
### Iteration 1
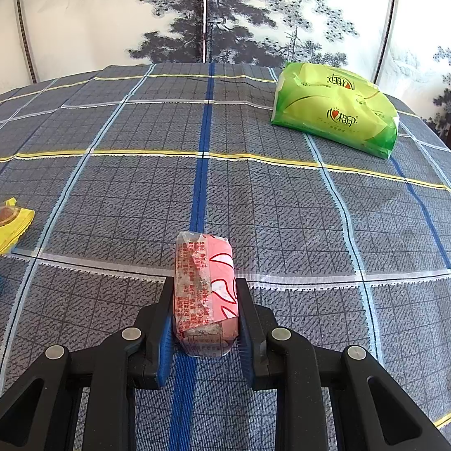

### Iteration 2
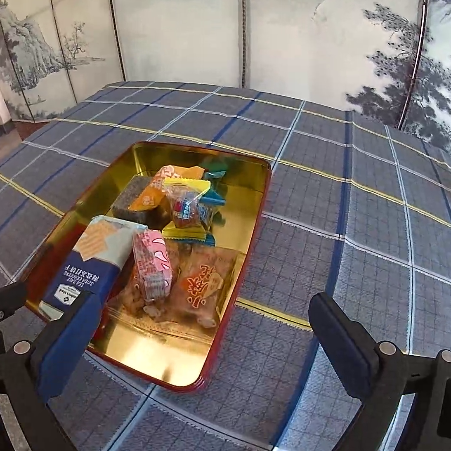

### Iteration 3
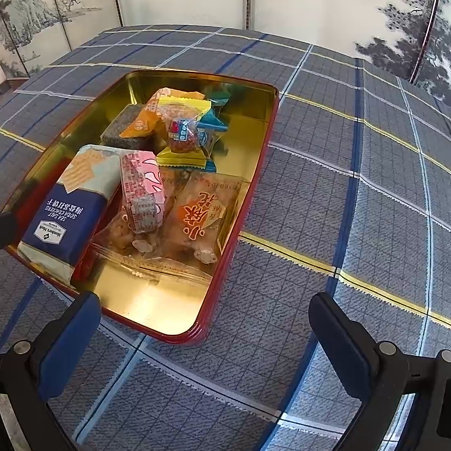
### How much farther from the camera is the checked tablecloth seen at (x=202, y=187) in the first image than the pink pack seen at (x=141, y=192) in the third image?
31 mm

